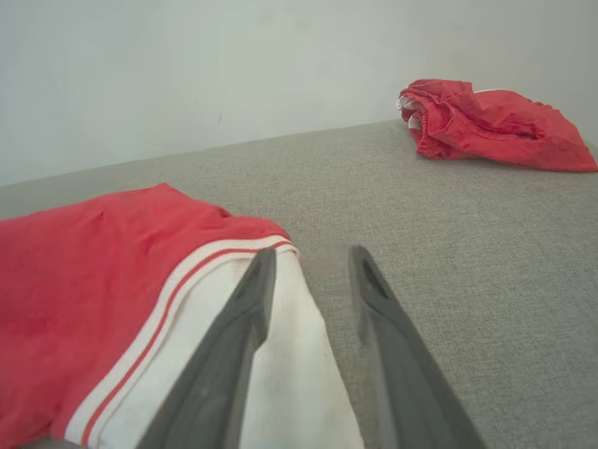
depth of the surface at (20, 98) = 58.7 centimetres
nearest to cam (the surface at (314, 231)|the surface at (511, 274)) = The surface at (511, 274)
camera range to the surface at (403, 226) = 22.8 centimetres
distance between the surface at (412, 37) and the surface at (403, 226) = 43.3 centimetres
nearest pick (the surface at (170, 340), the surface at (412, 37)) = The surface at (170, 340)
